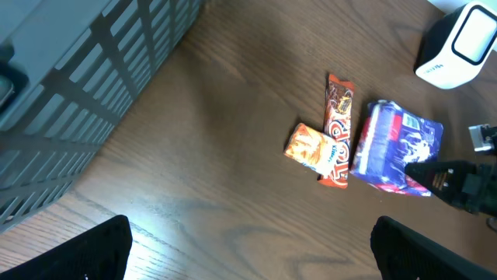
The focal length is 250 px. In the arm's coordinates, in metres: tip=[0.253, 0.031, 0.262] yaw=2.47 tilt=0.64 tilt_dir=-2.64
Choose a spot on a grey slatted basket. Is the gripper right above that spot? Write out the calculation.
Grey slatted basket: at (57, 127)
Spot straight below the gripper: (195, 188)
Error right in the image ≈ -0.109 m
Error up in the image ≈ 0.052 m
Image right, in the arm's axes = (cos(yaw), sin(yaw)) = (cos(2.47), sin(2.47)) = (-0.783, 0.622)
Image up, in the arm's axes = (-sin(yaw), cos(yaw)) = (-0.622, -0.783)
Move = error right × image right + error up × image up = -0.109 × (-0.783, 0.622) + 0.052 × (-0.622, -0.783) = (0.053, -0.109) m
Goal = tip + move = (0.253, 0.031) + (0.053, -0.109) = (0.306, -0.078) m
Length of the move = √(0.053² + (-0.109)²) = 0.121 m
Lined up (within 0.02 m)? 0.121 ≥ 0.02, so no
